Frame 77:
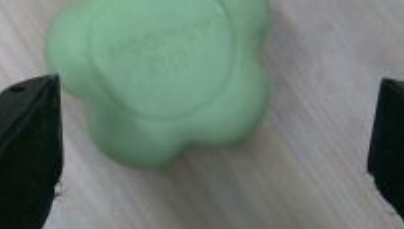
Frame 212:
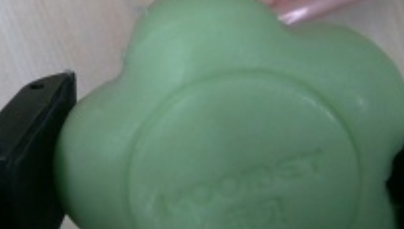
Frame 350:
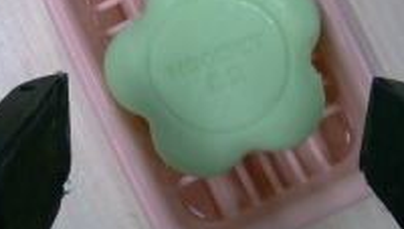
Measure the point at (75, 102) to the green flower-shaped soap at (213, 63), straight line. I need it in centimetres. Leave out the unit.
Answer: 7.2
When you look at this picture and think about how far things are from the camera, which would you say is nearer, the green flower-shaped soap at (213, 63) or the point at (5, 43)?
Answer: green flower-shaped soap at (213, 63)
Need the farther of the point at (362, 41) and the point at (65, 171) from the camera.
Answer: point at (362, 41)
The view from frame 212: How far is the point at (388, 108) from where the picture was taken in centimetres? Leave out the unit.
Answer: 7.6
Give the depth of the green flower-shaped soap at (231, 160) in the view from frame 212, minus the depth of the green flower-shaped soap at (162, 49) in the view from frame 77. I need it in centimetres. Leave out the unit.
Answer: -4.3
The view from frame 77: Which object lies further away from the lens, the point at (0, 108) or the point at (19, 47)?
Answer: point at (19, 47)
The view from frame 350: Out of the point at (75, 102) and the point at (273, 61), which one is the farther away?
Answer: point at (75, 102)
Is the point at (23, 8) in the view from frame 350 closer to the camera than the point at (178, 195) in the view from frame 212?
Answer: no
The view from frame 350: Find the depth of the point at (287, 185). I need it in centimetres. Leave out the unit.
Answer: 15.7
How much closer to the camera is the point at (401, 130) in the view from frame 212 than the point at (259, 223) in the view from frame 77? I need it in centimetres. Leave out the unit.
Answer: 7.3
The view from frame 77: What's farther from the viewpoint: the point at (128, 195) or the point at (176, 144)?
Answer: point at (128, 195)
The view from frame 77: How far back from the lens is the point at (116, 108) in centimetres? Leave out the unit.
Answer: 11.3
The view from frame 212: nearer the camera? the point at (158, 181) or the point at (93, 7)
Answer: point at (158, 181)
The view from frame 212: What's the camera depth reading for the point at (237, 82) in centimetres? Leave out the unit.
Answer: 6.7
